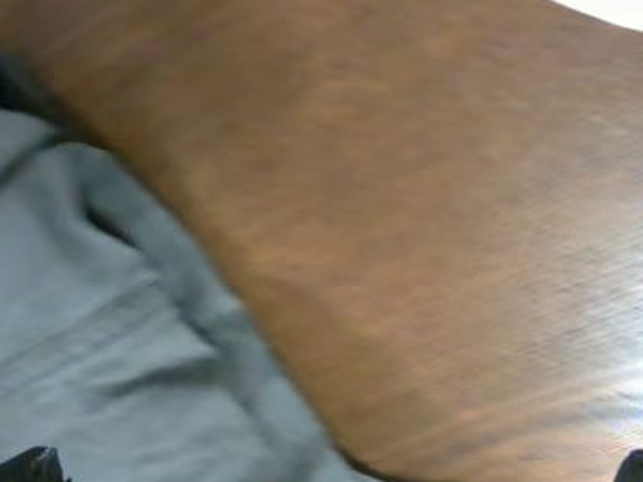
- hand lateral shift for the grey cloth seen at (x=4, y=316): left: 12 centimetres
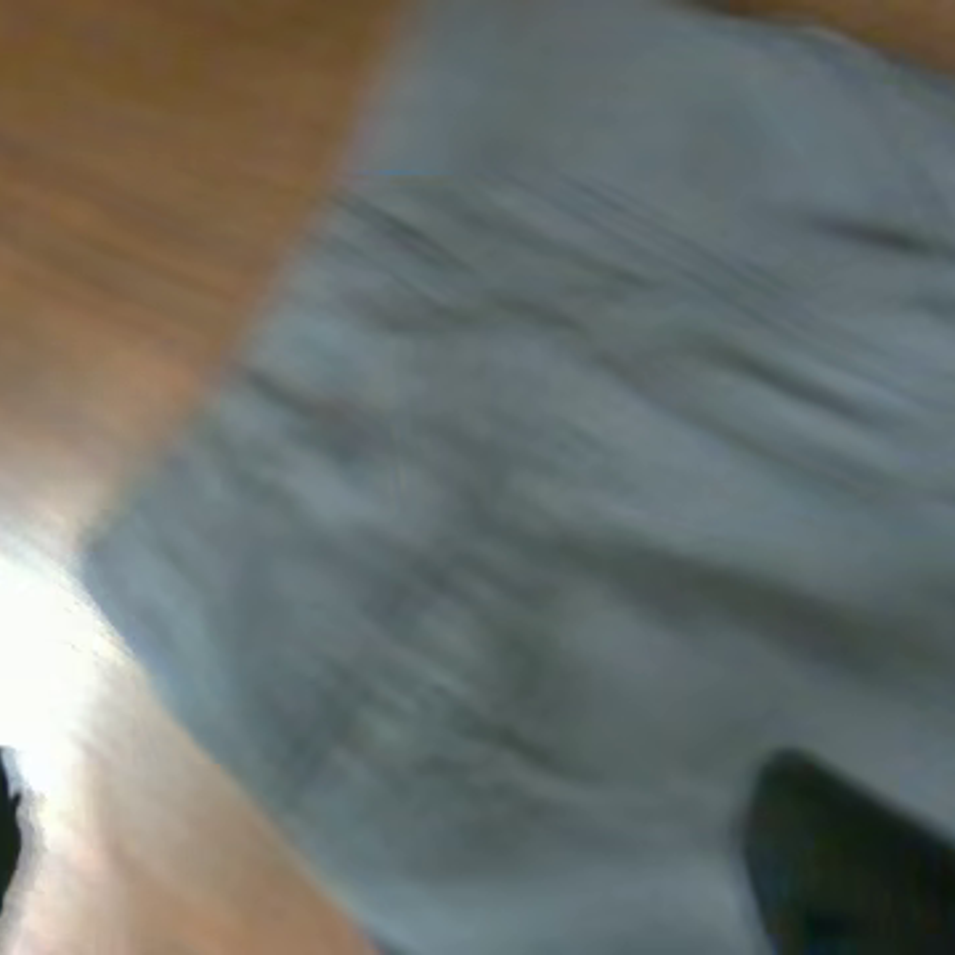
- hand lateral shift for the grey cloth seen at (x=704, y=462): right: 9 centimetres
